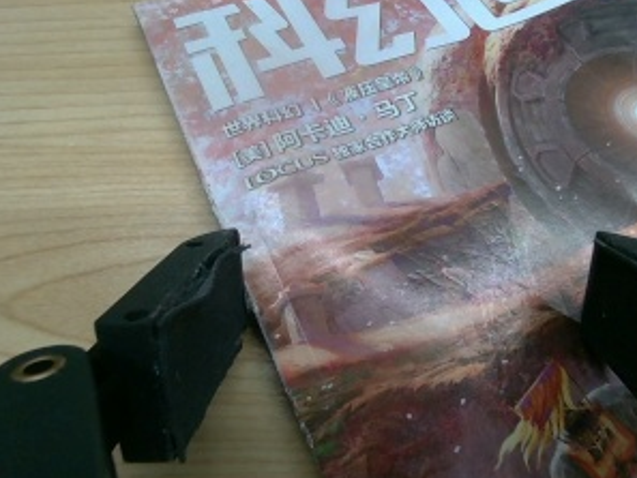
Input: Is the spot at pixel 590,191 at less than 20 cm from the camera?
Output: yes
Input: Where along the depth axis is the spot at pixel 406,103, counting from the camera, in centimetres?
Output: Roughly 12 cm.
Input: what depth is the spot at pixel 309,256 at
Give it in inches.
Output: I'd say 4 in.
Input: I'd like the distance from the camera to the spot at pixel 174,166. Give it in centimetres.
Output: About 13 cm from the camera.
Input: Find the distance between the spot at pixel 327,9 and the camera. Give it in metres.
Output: About 0.15 m from the camera.
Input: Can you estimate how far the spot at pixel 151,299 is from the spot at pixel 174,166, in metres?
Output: Looks like 0.07 m.
